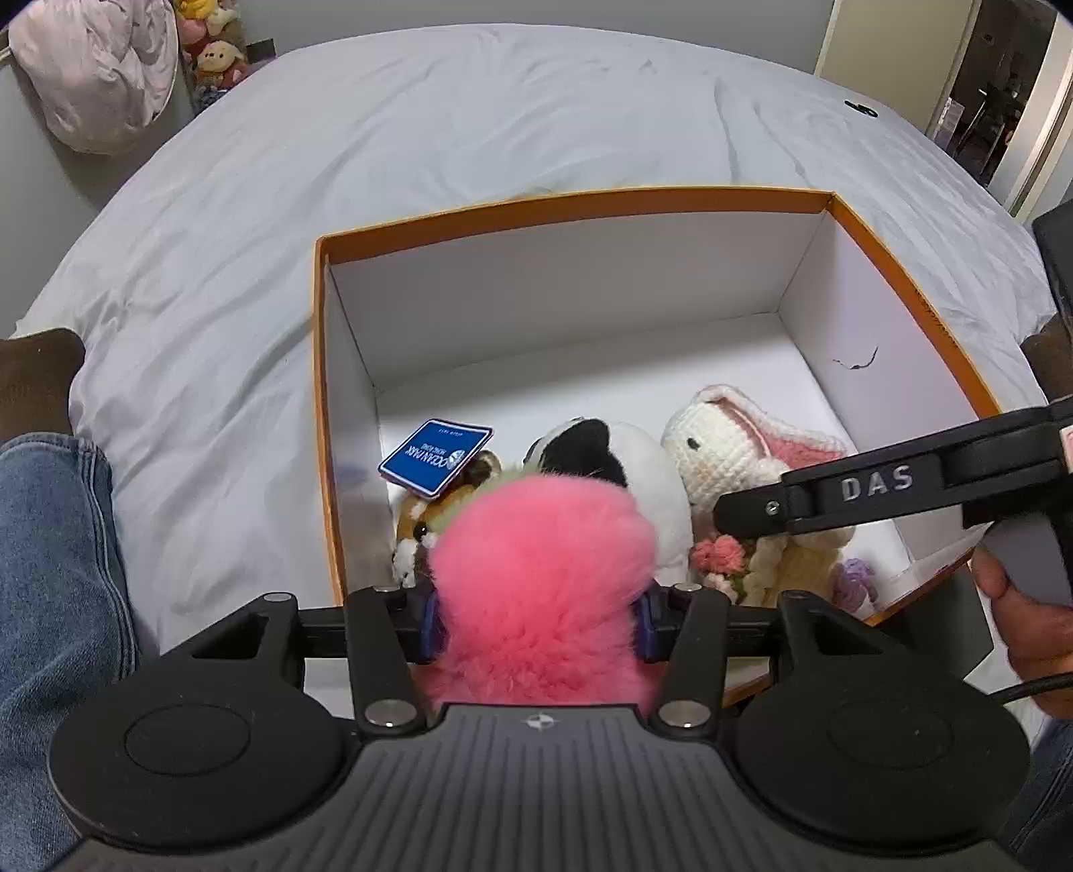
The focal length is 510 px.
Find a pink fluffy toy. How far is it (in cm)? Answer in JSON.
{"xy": [564, 625], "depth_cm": 10.8}
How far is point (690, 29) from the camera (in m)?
1.27
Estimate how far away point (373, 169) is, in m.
0.42
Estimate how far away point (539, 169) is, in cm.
42.8
